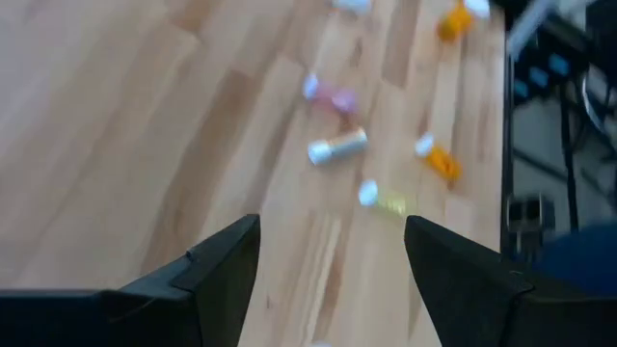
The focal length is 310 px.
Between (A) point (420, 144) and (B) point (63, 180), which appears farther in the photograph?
(A) point (420, 144)

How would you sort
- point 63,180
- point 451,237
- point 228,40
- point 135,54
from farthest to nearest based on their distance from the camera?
point 228,40, point 135,54, point 63,180, point 451,237

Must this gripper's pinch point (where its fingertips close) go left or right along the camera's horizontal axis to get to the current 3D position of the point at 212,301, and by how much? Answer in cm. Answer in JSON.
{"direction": "left", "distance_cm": 3.1}

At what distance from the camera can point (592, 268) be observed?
35.7cm

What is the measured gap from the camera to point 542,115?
1973 mm

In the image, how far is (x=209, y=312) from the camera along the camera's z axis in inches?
2.53

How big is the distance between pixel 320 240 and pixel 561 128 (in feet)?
7.752

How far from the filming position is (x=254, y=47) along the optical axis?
0.368m

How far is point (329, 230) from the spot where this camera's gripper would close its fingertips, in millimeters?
225

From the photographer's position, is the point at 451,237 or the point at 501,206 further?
the point at 501,206

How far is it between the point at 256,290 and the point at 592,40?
81.1cm

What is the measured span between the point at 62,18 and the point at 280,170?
10.08 inches

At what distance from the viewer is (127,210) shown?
0.270 m

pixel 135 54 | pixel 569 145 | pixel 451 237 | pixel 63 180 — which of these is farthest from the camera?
pixel 569 145

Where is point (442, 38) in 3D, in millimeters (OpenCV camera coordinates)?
(214, -223, 501)

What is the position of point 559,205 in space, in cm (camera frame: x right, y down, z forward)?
(142.4, 16.9, 176.5)

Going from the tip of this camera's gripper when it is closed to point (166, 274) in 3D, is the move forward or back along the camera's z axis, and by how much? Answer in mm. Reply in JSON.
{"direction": "back", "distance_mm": 45}

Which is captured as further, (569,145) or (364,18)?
(569,145)

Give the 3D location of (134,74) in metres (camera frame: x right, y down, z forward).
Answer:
(-0.175, -0.101, 0.307)

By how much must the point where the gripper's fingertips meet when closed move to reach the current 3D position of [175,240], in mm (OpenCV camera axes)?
(-130, 38, 167)

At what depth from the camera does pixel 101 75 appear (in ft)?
0.970

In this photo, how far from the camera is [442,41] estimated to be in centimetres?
49.7

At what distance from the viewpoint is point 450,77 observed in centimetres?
47.8

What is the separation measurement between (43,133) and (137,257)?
0.439ft

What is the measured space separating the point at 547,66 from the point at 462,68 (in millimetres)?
314

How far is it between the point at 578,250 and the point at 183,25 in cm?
52.9

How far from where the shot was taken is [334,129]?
37.1cm
